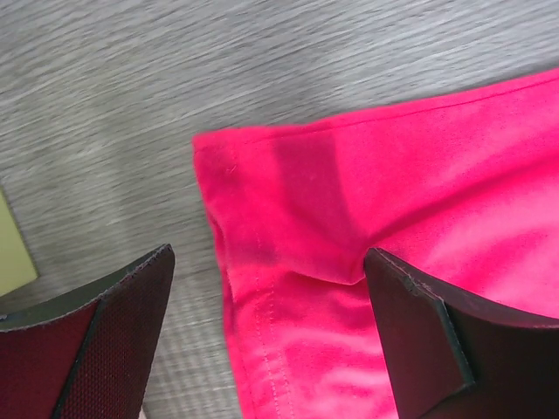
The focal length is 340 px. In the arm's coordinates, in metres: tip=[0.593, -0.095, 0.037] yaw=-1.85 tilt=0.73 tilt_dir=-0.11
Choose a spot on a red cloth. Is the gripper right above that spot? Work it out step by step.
Red cloth: at (445, 182)
Where the gripper would land: (277, 244)
Offset right in the picture ~ 0.074 m
Offset up in the picture ~ 0.029 m
Picture right, in the arm's axes = (cos(yaw), sin(yaw)) = (cos(-1.85), sin(-1.85)) = (-0.276, -0.961)
Picture up, in the arm's axes = (-sin(yaw), cos(yaw)) = (0.961, -0.276)
Move = offset right * picture right + offset up * picture up = 0.074 * (-0.276, -0.961) + 0.029 * (0.961, -0.276) = (0.007, -0.079) m
Target = tip + move = (0.593, -0.095) + (0.007, -0.079) = (0.600, -0.174) m
Length of the move = sqrt(0.007**2 + (-0.079)**2) = 0.079 m
Lined up (within 0.02 m)? 0.079 >= 0.02, so no
